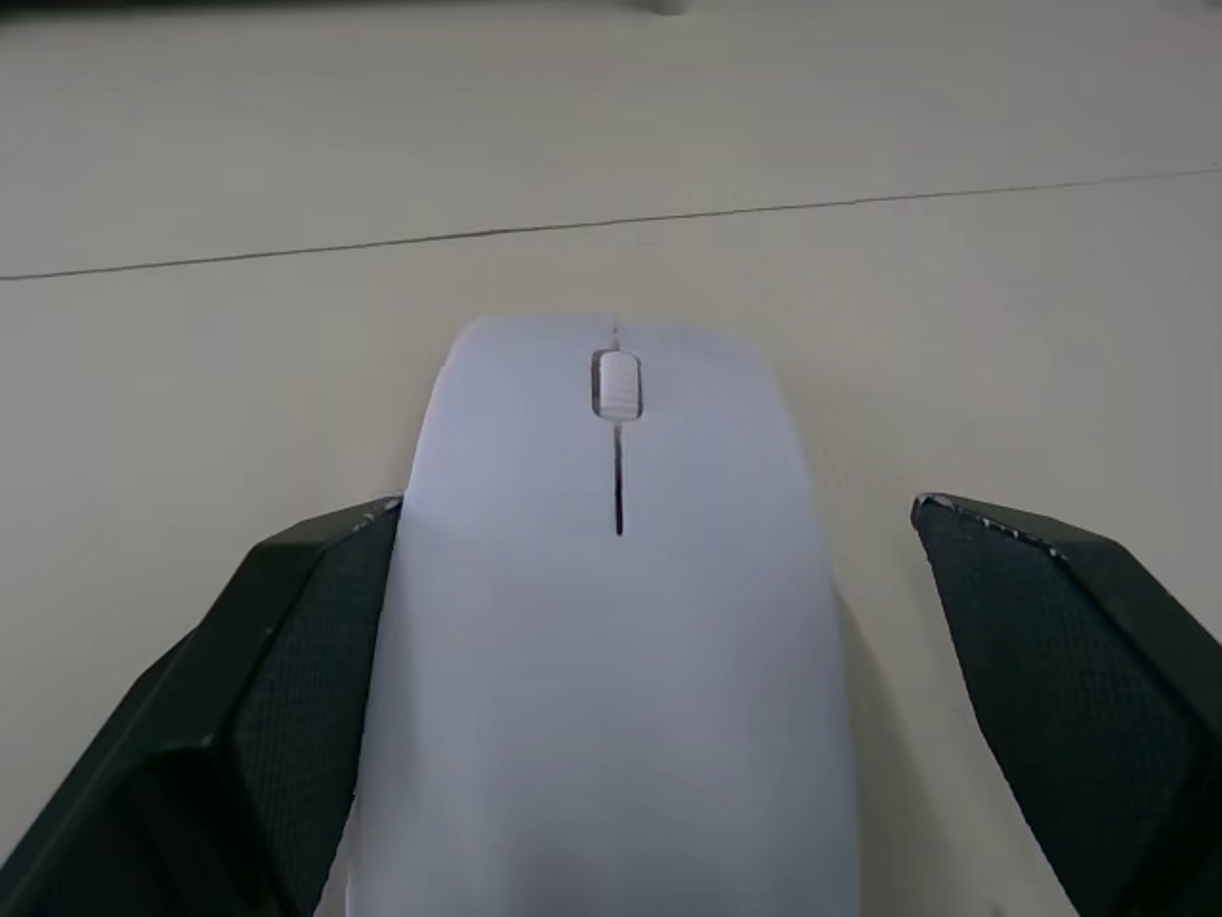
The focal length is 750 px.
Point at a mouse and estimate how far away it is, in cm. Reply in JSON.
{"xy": [608, 734], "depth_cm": 7.7}
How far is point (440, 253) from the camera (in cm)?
17.2
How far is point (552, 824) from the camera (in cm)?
7.4
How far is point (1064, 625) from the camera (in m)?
0.071
